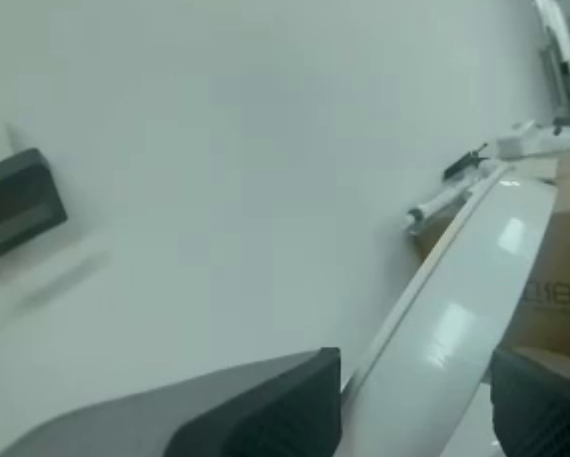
Say the depth of the spot at pixel (431, 14).
roughly 97.1 centimetres
Tell me how far into the scene the spot at pixel (473, 8) sits, measured from the camera.
roughly 119.8 centimetres
Of the spot at pixel (280, 32) and the spot at pixel (415, 44), which has the smaller depth?
the spot at pixel (280, 32)
I wonder if the spot at pixel (180, 116) is further away from the camera than the spot at pixel (287, 318). Return a boolean.
false
Give the depth of the spot at pixel (447, 374) relative to the camera.
roughly 8.2 centimetres
